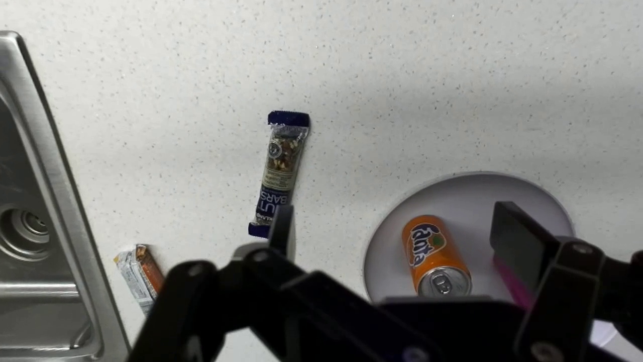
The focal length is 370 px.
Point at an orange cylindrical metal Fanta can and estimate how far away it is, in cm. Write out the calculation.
Position in the image: (440, 275)
Opposite edges: (408, 265), (458, 250)
Span in the image = sqrt((458 - 408)^2 + (265 - 250)^2) = 52 px
Real span: about 5.4 cm
Distance from the camera = focal length * real span / span in the image = 370 * 5.4 / 52 = 38.4 cm
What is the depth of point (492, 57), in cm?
37.7
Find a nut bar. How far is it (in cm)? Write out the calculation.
Position in the image: (289, 122)
Opposite edges: (270, 224), (290, 111)
Span in the image = sqrt((290 - 270)^2 + (224 - 111)^2) = 115 px
Real span: about 13.7 cm
Distance from the camera = focal length * real span / span in the image = 370 * 13.7 / 115 = 44.1 cm
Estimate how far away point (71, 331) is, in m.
0.553
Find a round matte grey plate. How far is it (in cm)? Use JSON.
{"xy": [458, 199], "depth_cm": 44.0}
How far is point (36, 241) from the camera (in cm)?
60.6
